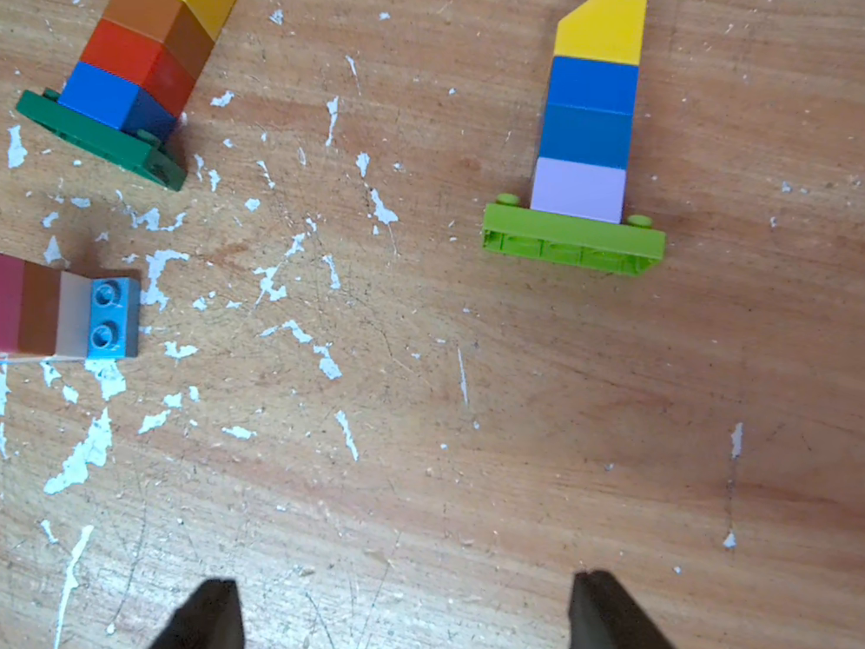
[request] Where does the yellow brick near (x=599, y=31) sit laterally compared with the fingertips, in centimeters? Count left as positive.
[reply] -7.2
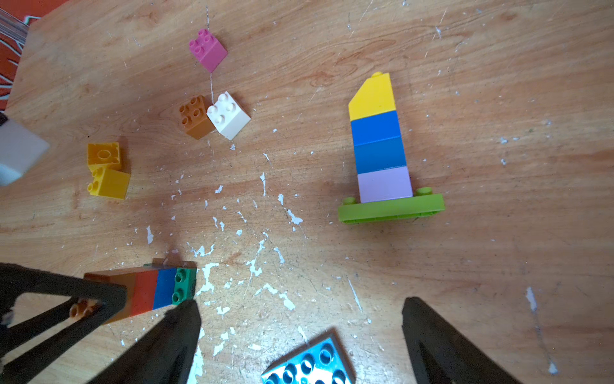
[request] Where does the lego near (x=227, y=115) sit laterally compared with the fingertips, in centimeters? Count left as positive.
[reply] 7.6
